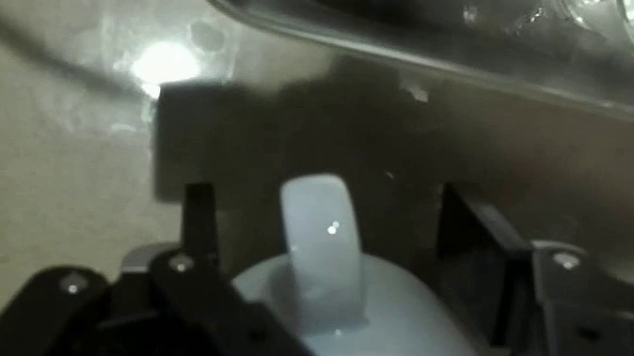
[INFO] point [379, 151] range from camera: 18.7 cm
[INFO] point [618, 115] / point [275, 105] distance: 8.6 cm
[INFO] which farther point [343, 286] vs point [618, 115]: point [618, 115]
